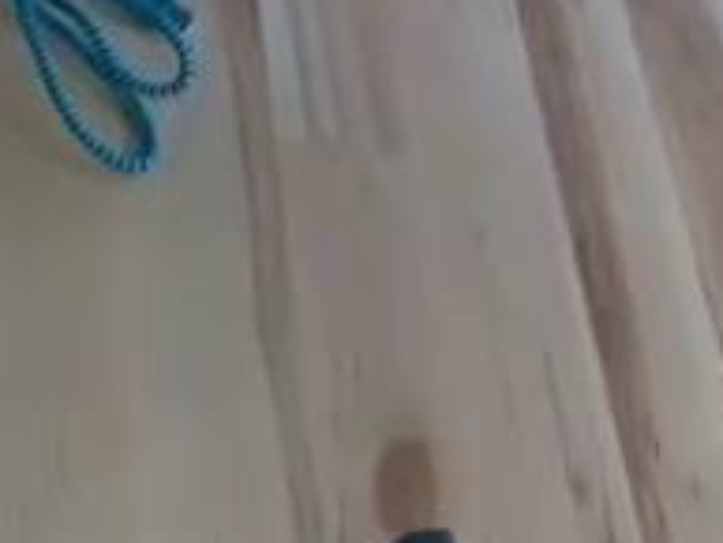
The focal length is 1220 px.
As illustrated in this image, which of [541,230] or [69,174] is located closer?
[69,174]

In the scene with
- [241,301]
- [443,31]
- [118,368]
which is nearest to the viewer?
[118,368]

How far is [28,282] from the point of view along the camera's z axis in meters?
0.306

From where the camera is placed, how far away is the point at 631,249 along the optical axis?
37.2cm

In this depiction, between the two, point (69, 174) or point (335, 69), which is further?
point (335, 69)

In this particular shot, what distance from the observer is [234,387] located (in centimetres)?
30.7

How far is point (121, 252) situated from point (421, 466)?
3.62 inches

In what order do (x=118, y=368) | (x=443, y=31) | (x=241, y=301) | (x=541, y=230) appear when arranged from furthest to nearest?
(x=443, y=31) > (x=541, y=230) > (x=241, y=301) > (x=118, y=368)

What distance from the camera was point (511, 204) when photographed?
0.366 metres

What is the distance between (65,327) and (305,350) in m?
0.058

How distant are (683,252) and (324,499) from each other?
0.150m

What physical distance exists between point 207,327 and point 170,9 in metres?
0.098

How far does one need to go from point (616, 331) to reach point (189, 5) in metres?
0.154

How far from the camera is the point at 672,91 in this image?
1.361 ft

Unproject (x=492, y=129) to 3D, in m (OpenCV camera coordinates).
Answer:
(0.041, -0.044, 0.379)

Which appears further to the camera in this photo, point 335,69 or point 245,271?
point 335,69

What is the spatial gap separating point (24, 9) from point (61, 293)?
0.260 ft

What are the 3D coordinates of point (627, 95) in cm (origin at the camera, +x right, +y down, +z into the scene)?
(9.0, -5.9, 40.6)

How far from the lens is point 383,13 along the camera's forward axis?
389 mm

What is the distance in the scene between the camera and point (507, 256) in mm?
355

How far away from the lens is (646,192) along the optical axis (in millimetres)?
387

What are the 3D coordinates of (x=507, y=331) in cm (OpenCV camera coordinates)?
(4.2, 1.7, 34.2)

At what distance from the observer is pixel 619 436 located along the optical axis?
334 millimetres
